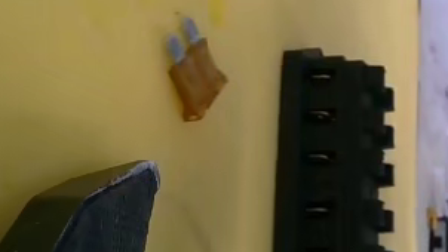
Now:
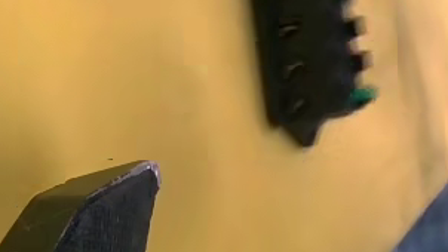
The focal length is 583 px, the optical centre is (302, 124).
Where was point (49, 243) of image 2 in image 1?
on the gripper
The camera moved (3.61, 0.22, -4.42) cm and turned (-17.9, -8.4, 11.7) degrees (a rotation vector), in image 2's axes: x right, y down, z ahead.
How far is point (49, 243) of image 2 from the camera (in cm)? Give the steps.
Same point in image 1: it moves with the camera, so can't triangulate
Estimated depth ≈ 6.8 cm
